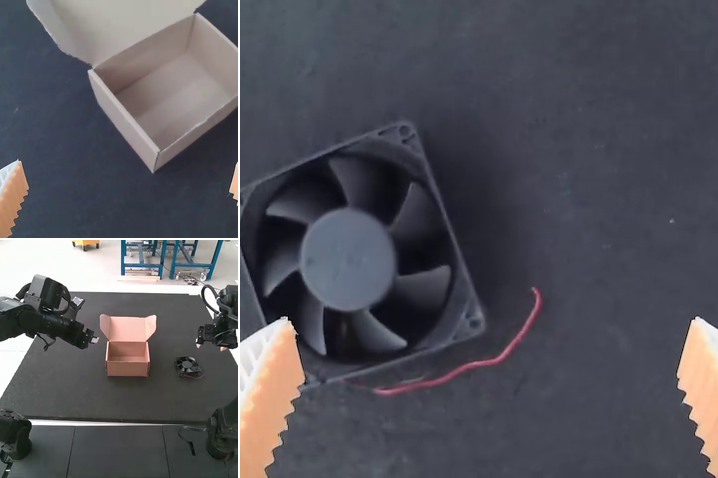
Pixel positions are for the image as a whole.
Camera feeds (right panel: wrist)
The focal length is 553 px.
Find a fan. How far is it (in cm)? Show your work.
Pixel: (352, 259)
Opposite edges: (314, 155), (390, 365)
Size in pixels = √((390 − 314)² + (365 − 155)²) = 223 px
Real size ≈ 9.5 cm
Depth = focal length × real size / size in pixels = 553 × 9.5 / 223 = 23.6 cm
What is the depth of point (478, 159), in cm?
24.7
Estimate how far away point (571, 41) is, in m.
0.244
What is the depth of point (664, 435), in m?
0.253
